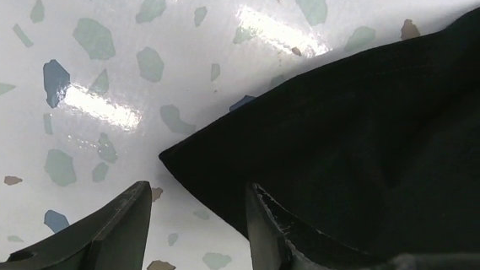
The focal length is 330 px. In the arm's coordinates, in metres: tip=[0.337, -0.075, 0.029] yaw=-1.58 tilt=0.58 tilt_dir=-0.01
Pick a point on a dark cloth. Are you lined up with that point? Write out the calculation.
Dark cloth: at (363, 145)
Where the gripper would land: (198, 175)
Offset right in the picture ~ 0.078 m
Offset up in the picture ~ 0.019 m
Picture right, in the arm's axes = (cos(yaw), sin(yaw)) = (cos(-1.58), sin(-1.58)) = (-0.009, -1.000)
Picture up, in the arm's axes = (-sin(yaw), cos(yaw)) = (1.000, -0.009)
Move = offset right * picture right + offset up * picture up = 0.078 * (-0.009, -1.000) + 0.019 * (1.000, -0.009) = (0.018, -0.078) m
Target = tip + move = (0.337, -0.075) + (0.018, -0.078) = (0.355, -0.153) m
Length of the move = sqrt(0.018**2 + (-0.078)**2) = 0.080 m
Lined up (within 0.02 m)? 0.080 >= 0.02, so no
